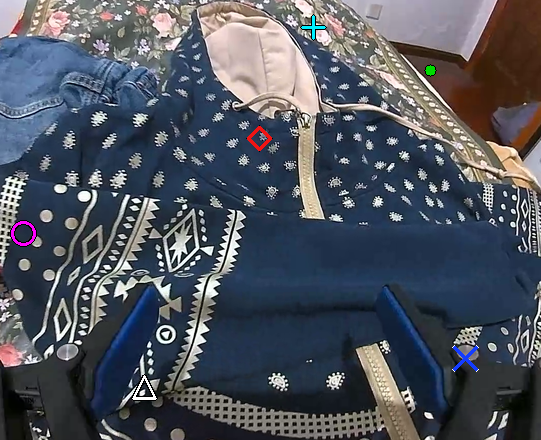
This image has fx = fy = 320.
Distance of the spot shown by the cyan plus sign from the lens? 46.3 cm, roughly.
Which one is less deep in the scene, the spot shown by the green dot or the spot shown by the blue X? The spot shown by the blue X is nearer the lens.
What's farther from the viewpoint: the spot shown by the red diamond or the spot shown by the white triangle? The spot shown by the red diamond, I'd say.
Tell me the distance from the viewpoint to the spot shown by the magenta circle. That's 15.0 cm.
